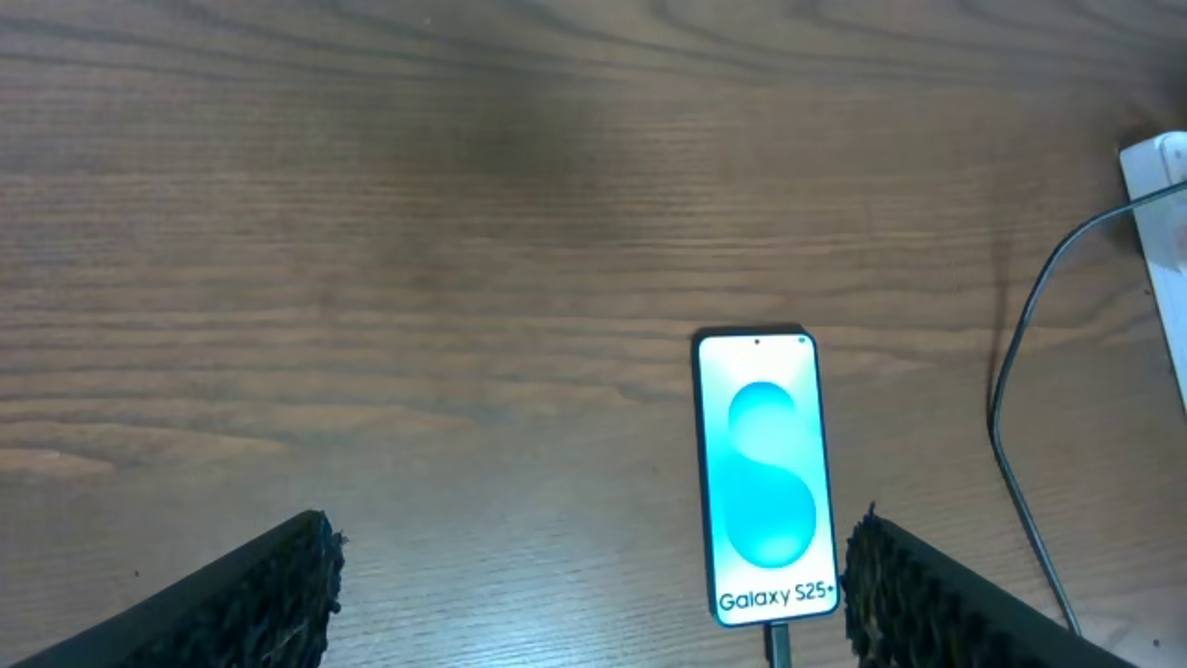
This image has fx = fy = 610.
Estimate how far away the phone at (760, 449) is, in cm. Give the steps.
Actual span ≈ 15.9 cm
Edges: (750, 327), (776, 619)
Span in the image = √((776 − 750)² + (619 − 327)²) = 293 px
Depth = focal length × actual span ÷ span in the image = 610 × 15.9 ÷ 293 = 33.1 cm
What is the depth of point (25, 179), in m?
0.278
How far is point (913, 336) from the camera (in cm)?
37.9
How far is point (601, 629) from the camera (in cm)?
30.8
